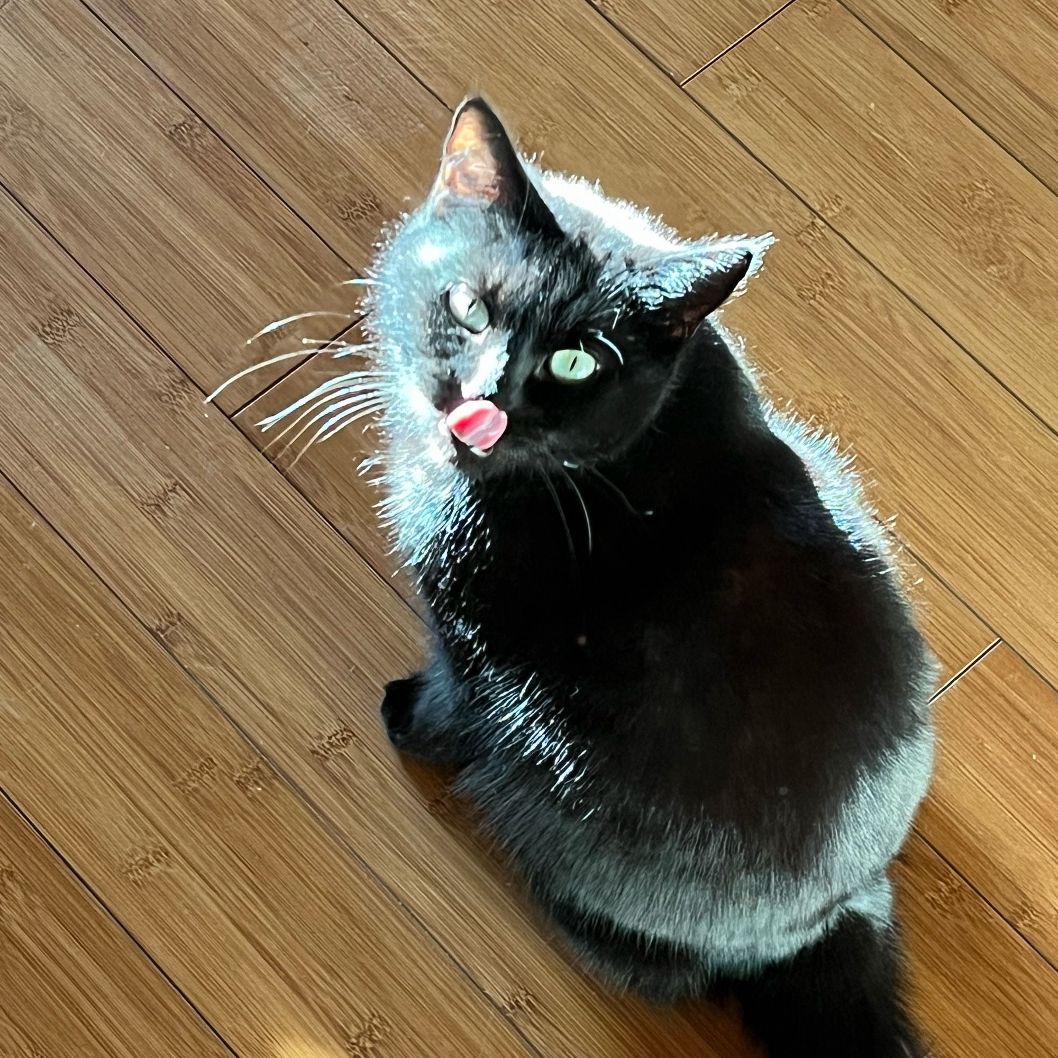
What's the depth to the black cat (inches)?
=> Around 26.8 inches.
Any idea how wide the black cat is (inches)?
=> Around 7.9 inches.
